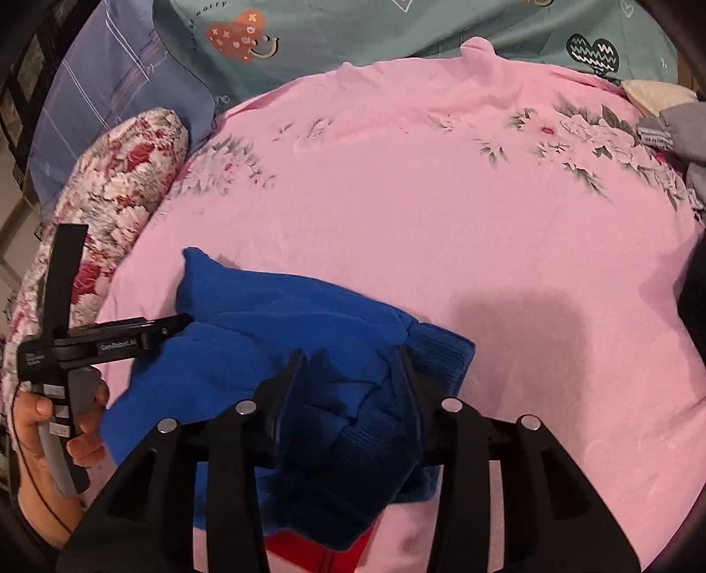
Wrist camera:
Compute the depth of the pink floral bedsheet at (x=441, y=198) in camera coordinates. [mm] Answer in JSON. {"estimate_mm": 216}
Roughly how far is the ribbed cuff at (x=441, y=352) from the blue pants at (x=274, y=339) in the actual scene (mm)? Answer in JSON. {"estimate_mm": 89}
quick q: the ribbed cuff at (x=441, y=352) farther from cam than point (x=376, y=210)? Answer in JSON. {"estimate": false}
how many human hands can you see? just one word one
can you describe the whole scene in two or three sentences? a bed is covered with a pink sheet that has flowers printed on it, and a blue garment lies bunched up near the front. a hand on the left holds a black gripper against the garment, while another pair of black jaws reaches in from the bottom. a floral pillow and a teal cloth with heart prints sit around the edges.
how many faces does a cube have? six faces
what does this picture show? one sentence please a crumpled piece of blue clothing on a pink floral bedsheet, with black gripper jaws in front and a hand holding another gripper on the left.
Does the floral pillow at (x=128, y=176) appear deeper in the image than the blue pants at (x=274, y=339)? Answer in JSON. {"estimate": true}
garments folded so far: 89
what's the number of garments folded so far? 89 garments
